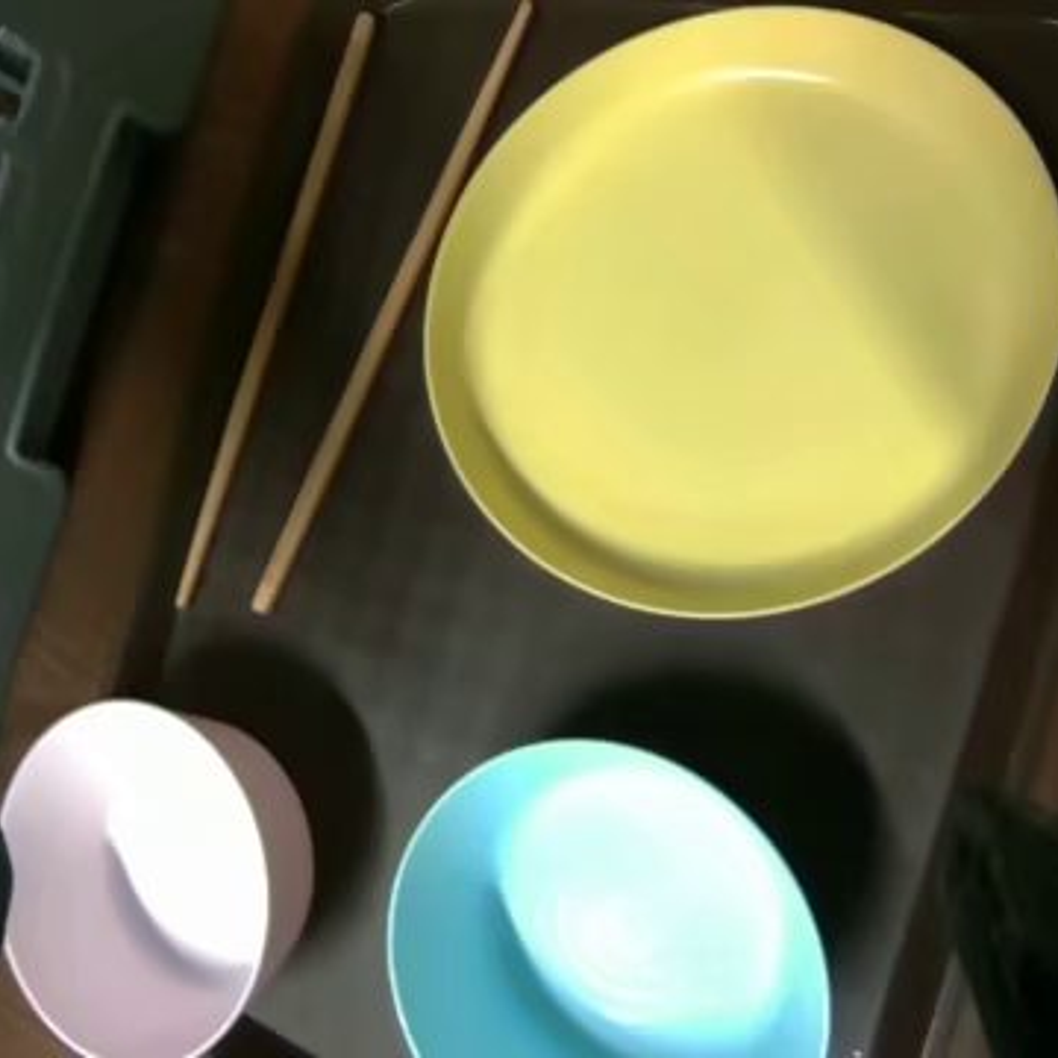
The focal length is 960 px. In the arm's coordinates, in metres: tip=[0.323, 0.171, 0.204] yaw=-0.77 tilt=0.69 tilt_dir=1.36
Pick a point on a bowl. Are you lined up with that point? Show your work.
Bowl: pixel (598, 915)
Where the gripper would land, going straight down: (745, 733)
Offset right in the picture ≈ -0.046 m
Offset up in the picture ≈ -0.057 m
Picture right, in the arm's axes = (cos(yaw), sin(yaw)) = (cos(-0.77), sin(-0.77)) = (0.718, -0.696)
Picture up, in the arm's axes = (-sin(yaw), cos(yaw)) = (0.696, 0.718)
Move = offset right · picture right + offset up · picture up = -0.046 · (0.718, -0.696) + (-0.057) · (0.696, 0.718) = (-0.073, -0.009) m
Goal = tip + move = (0.323, 0.171) + (-0.073, -0.009) = (0.250, 0.162) m
Length of the move = √((-0.073)² + (-0.009)²) = 0.074 m
Lined up (within 0.02 m)? 0.074 ≥ 0.02, so no
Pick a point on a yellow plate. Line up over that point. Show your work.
Yellow plate: pixel (753, 274)
Where the gripper would land, going straight down: (745, 733)
Offset right in the picture ≈ 0.010 m
Offset up in the picture ≈ 0.141 m
Picture right, in the arm's axes = (cos(yaw), sin(yaw)) = (cos(-0.77), sin(-0.77)) = (0.718, -0.696)
Picture up, in the arm's axes = (-sin(yaw), cos(yaw)) = (0.696, 0.718)
Move = offset right · picture right + offset up · picture up = 0.010 · (0.718, -0.696) + 0.141 · (0.696, 0.718) = (0.105, 0.094) m
Goal = tip + move = (0.323, 0.171) + (0.105, 0.094) = (0.428, 0.265) m
Length of the move = √(0.105² + 0.094²) = 0.141 m
Lined up already (within 0.02 m)? 0.141 ≥ 0.02, so no
